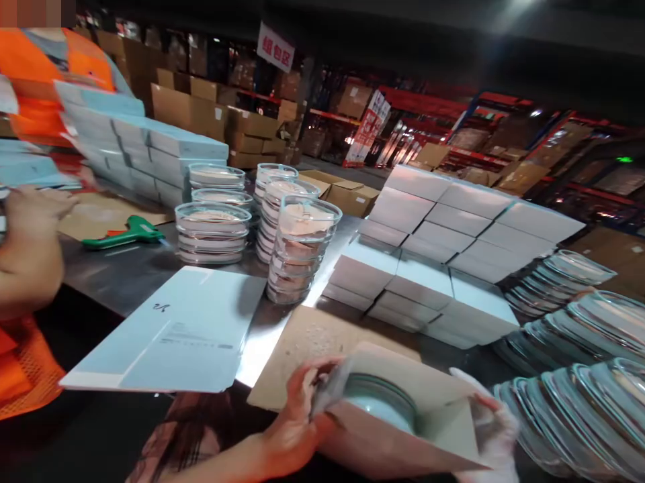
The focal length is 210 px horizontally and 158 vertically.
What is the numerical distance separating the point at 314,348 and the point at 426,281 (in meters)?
0.314

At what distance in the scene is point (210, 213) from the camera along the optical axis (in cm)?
56.7

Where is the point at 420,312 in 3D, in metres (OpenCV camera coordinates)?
(0.241, 0.229, 0.507)

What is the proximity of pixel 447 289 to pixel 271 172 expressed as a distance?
0.644 metres

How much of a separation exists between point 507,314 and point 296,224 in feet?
1.708

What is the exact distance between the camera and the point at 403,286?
0.483 m

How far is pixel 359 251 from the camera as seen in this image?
21.75 inches

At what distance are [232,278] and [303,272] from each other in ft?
0.595

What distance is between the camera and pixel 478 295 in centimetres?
48.0

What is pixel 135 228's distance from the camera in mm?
655

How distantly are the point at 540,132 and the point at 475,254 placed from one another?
799.3 centimetres

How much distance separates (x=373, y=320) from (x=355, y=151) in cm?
836.2

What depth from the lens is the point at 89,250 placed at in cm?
56.7

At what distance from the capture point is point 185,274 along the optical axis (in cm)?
51.4

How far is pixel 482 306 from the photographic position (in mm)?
447

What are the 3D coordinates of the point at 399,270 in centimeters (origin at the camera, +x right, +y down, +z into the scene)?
(18.2, 9.0, 49.6)

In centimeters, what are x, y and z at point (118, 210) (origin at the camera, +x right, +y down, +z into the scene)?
(-66.2, -13.3, 72.9)

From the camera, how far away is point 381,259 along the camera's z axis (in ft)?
1.751
